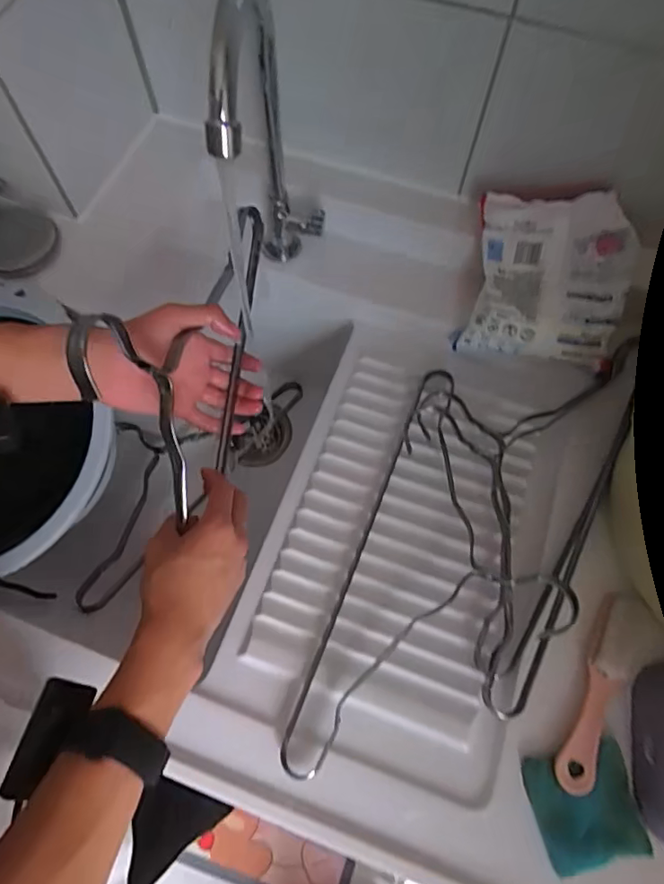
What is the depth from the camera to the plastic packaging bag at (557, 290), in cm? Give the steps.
Edge pixels: (456, 350), (615, 194)
Physical span across the view ≈ 22.6 cm
Apparent span = √((615 - 456)² + (350 - 194)²) = 223 px
Focal length ≈ 520 px
Depth = focal length × physical span / apparent span = 520 × 22.6 / 223 = 52.7 cm
